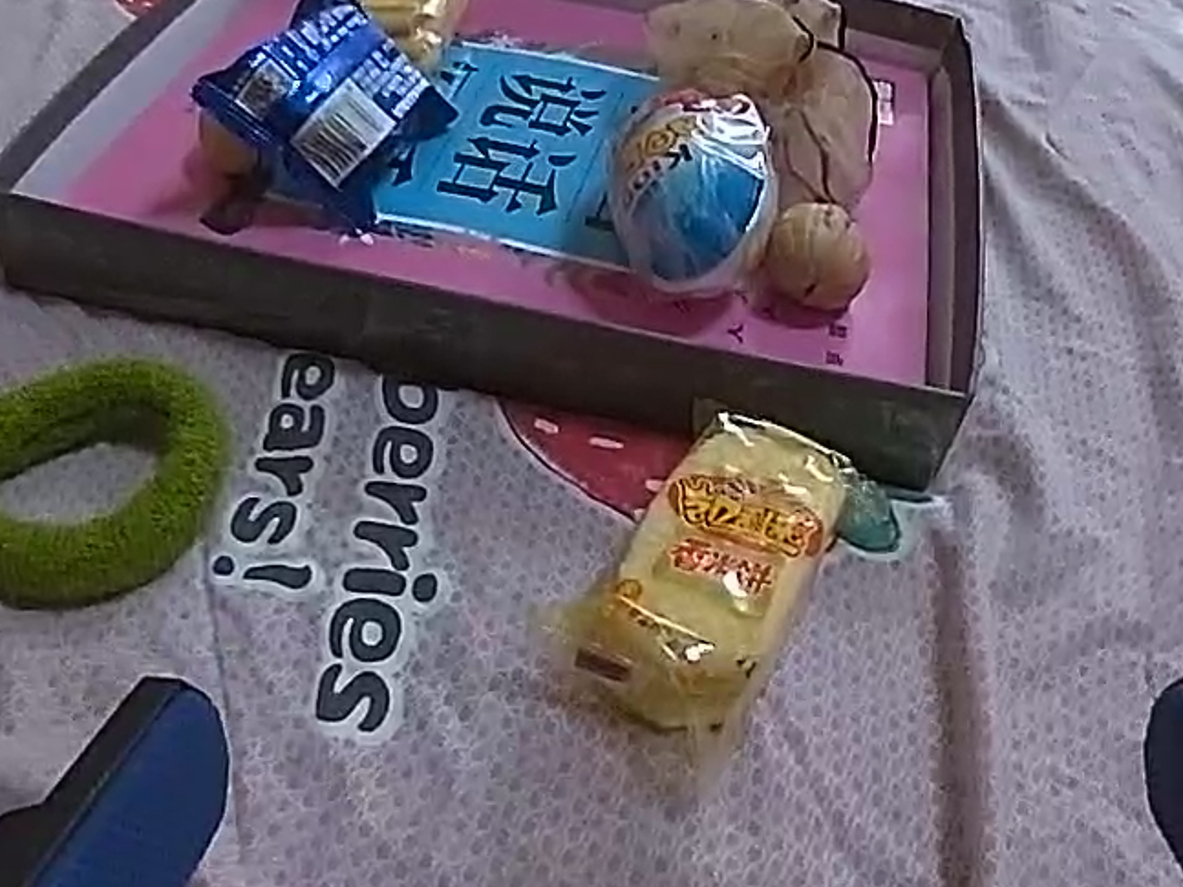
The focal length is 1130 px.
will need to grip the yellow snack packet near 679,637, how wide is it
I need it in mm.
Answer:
Approximately 41 millimetres.
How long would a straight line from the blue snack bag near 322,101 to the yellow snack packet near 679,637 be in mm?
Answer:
Approximately 204 millimetres.
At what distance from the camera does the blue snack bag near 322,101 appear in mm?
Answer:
Approximately 325 millimetres.
